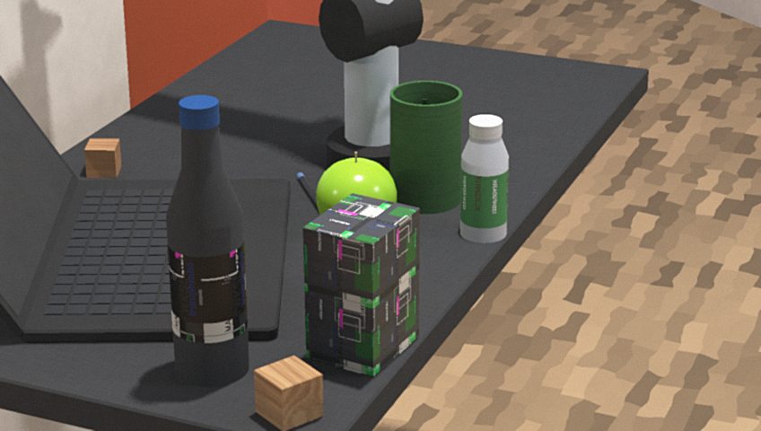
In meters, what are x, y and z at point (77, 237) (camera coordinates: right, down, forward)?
(-0.281, 0.020, 1.602)

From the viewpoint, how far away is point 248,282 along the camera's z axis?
1518 millimetres

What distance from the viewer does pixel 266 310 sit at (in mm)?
1470

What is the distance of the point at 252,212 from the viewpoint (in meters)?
1.65

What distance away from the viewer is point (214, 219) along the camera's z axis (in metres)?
1.32

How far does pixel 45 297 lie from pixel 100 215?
0.17 m

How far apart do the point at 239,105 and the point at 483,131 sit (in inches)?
17.82

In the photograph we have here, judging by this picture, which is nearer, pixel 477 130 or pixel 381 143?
pixel 477 130

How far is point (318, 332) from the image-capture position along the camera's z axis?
1399 millimetres

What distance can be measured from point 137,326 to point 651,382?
5.110 feet

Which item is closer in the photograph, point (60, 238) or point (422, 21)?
point (60, 238)

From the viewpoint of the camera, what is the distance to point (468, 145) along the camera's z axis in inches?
62.72

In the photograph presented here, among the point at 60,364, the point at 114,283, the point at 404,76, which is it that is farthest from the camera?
the point at 404,76

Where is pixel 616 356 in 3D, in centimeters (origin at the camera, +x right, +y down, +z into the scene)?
(40.0, 23.9, 293.0)

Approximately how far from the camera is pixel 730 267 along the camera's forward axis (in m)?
3.24

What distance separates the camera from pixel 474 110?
1.93 m

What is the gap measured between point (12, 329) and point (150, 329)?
0.12 metres
